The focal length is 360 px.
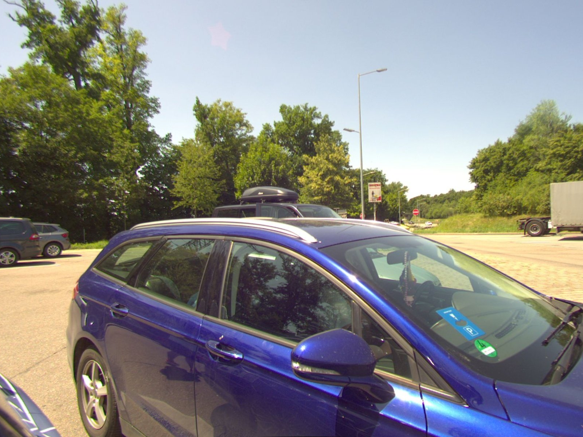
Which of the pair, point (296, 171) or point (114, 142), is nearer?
point (114, 142)

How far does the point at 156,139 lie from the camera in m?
43.6

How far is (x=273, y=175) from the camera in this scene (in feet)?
114

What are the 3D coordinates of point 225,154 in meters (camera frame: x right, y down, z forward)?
(-8.15, -7.67, 45.28)

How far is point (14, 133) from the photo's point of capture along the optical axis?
88.8 ft

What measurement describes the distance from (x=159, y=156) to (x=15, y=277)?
32.8 meters

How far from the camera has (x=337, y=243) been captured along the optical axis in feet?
8.23

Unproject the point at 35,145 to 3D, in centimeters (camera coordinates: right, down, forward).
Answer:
(-1616, -451, 2374)

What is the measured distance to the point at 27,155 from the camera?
25.7 m

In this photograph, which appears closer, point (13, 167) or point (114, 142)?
point (13, 167)

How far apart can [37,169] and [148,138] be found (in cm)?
1276

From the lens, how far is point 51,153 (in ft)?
83.9

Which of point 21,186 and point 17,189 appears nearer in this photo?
point 21,186

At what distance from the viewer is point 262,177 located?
114ft

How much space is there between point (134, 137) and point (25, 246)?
79.9 ft

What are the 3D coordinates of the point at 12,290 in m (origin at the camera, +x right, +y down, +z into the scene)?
(-6.23, 1.57, 8.42)

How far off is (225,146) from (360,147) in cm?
2777

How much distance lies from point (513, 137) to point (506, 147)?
14.2 m

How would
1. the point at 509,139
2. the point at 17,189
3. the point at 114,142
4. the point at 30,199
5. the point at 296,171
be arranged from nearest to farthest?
the point at 30,199
the point at 17,189
the point at 114,142
the point at 509,139
the point at 296,171

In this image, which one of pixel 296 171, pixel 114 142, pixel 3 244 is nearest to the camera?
pixel 3 244

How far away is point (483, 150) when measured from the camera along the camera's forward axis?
161 ft

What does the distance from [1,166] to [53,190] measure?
10.2 ft

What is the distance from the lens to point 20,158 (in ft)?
79.2
